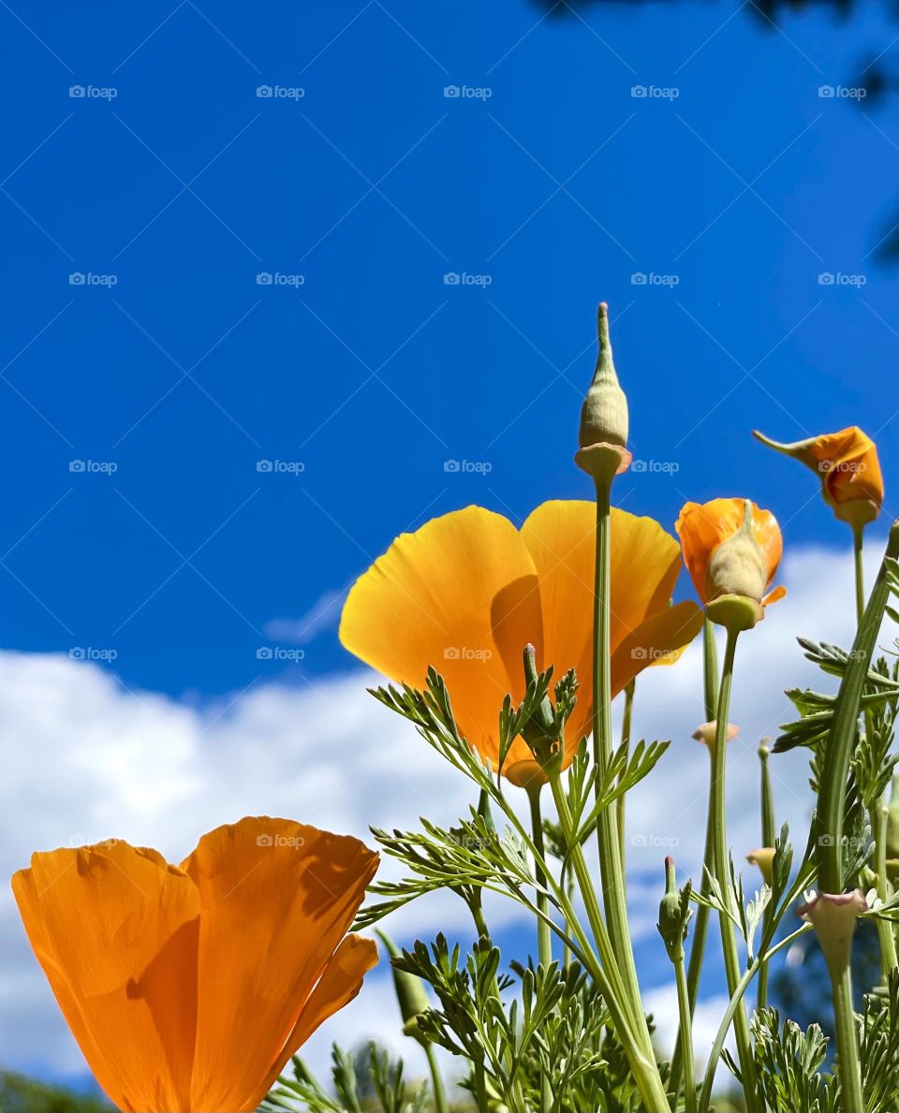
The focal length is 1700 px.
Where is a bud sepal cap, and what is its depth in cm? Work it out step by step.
Location: (604, 413)
Edges: (604, 301), (604, 477)
Size in pixels = 477 - 301 = 176 px
Physical size: about 2.7 cm
Distance from the camera = focal length * physical size / size in pixels = 1700 * 2.7 / 176 = 26.1 cm
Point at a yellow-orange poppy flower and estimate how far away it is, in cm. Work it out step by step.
Location: (513, 607)
Edges: (340, 628), (691, 605)
Size in pixels = sqrt((691 - 340)^2 + (628 - 605)^2) = 352 px
Physical size: about 6.3 cm
Distance from the camera = focal length * physical size / size in pixels = 1700 * 6.3 / 352 = 30.4 cm
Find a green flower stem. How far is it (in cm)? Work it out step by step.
Location: (600, 761)
Edges: (596, 472), (654, 1108)
Size in pixels = sqrt((654 - 596)^2 + (1108 - 472)^2) = 639 px
Physical size: about 9.4 cm
Distance from the camera = focal length * physical size / size in pixels = 1700 * 9.4 / 639 = 25.0 cm
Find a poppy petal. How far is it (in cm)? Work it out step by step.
Location: (451, 613)
Edges: (431, 522), (482, 755)
Size in pixels = sqrt((482 - 431)^2 + (755 - 522)^2) = 239 px
Physical size: about 4.3 cm
Distance from the camera = focal length * physical size / size in pixels = 1700 * 4.3 / 239 = 30.6 cm
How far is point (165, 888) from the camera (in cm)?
25.7
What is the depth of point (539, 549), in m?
0.310
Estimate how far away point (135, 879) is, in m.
0.257
